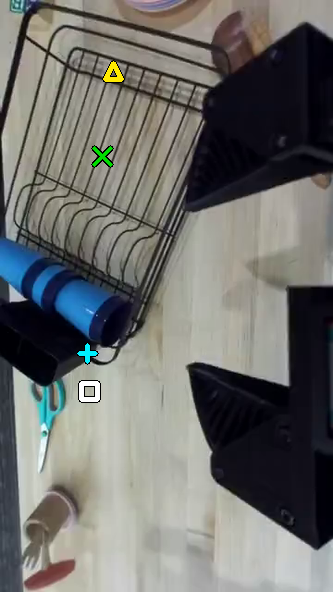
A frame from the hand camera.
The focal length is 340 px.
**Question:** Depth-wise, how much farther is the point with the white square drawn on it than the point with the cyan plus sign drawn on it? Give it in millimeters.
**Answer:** 107 mm.

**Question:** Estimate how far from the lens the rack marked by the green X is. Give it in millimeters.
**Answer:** 524 mm.

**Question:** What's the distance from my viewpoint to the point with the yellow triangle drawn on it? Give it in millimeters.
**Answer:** 500 mm.

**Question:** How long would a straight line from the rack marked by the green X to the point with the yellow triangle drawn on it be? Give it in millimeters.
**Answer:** 121 mm.

